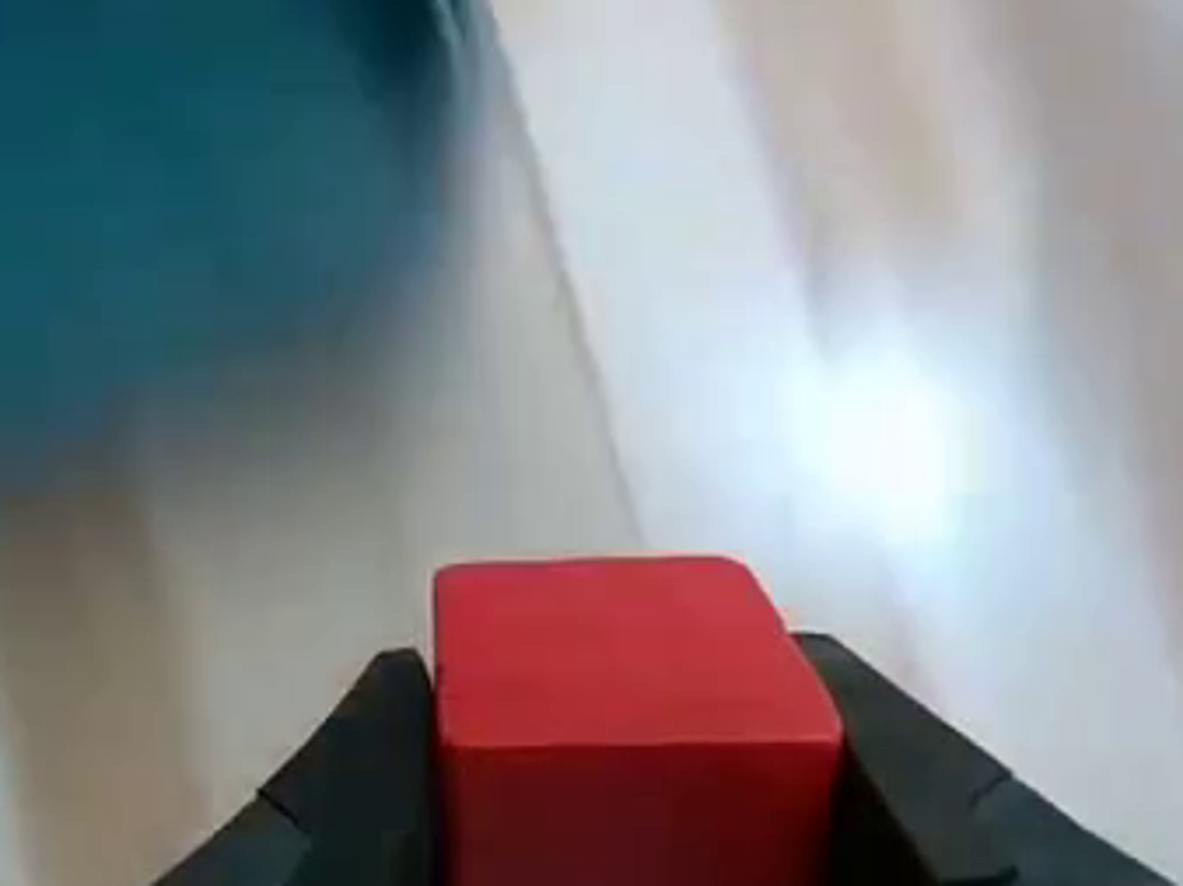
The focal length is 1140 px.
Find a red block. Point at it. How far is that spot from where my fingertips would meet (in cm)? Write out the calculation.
Where the fingertips would meet: at (563, 704), depth ≈ 10.9 cm
Red block: at (635, 712), depth ≈ 7.7 cm
Ahead = object depth - fingertip depth = 7.7 - 10.9 = -3.2 cm
Right of the fingertips ≈ 0.2 cm
Down from the fingertips ≈ -0.5 cm
Total distance = √(ahead² + right² + down²) = √((-3.2)² + 0.2² + (-0.5)²) = 3.2 cm
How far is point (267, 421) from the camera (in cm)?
23.8
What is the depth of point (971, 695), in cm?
20.8
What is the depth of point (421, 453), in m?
0.232
